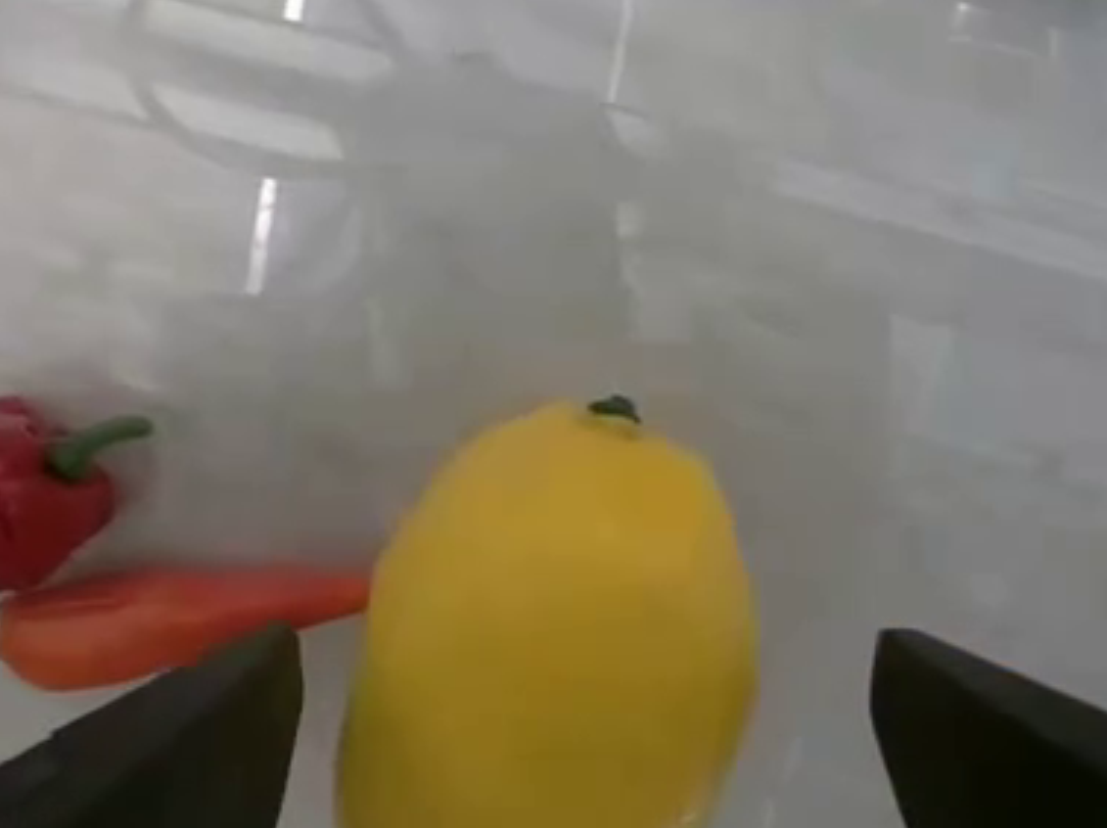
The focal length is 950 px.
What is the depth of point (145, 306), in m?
0.127
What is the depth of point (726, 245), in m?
0.125
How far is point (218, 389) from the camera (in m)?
0.130
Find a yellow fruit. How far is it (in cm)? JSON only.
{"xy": [556, 676], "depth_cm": 9.8}
